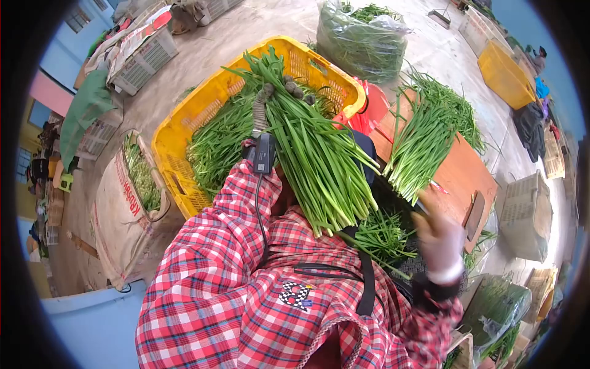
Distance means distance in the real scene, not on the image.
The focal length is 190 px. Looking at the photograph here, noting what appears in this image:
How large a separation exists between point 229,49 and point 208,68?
0.220 meters

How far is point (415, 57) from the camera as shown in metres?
1.028

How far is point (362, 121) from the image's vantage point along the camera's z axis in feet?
2.730

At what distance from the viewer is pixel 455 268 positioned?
7.45 inches

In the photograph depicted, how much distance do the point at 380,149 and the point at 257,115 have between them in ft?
1.272

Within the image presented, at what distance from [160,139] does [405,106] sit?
0.921 m

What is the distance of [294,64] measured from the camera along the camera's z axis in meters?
0.705

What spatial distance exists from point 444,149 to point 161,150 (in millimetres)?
1023

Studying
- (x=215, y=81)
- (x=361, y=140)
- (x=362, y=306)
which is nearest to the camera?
(x=362, y=306)

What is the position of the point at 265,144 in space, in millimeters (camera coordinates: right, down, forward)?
(-64, -64, 319)

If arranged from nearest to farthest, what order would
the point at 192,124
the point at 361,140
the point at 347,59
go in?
the point at 361,140, the point at 192,124, the point at 347,59

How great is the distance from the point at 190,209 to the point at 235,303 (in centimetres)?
46.2

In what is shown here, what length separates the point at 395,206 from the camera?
66.4 cm

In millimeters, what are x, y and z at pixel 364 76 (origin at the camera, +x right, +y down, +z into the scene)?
(345, -593, 897)

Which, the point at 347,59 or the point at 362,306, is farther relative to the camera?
the point at 347,59

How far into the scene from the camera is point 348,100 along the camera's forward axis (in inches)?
24.13

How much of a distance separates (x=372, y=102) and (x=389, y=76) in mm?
319

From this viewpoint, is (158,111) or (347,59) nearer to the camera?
(347,59)

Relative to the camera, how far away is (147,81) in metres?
1.047

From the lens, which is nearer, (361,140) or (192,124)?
(361,140)

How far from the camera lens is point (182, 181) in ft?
1.942

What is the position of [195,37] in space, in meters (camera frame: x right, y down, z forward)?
(-0.979, -1.325, 1.126)

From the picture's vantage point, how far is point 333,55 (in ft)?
2.854
